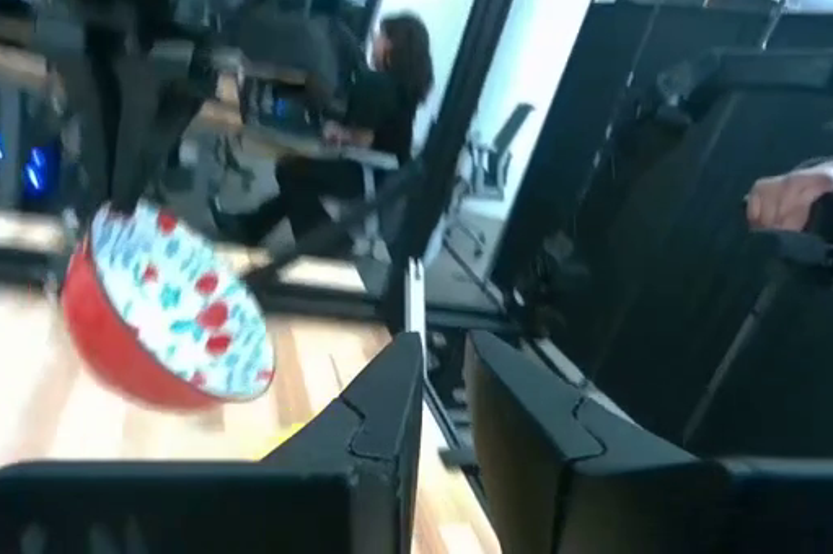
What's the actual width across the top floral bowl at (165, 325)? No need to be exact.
11 centimetres
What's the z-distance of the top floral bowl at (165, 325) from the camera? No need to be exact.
28 centimetres
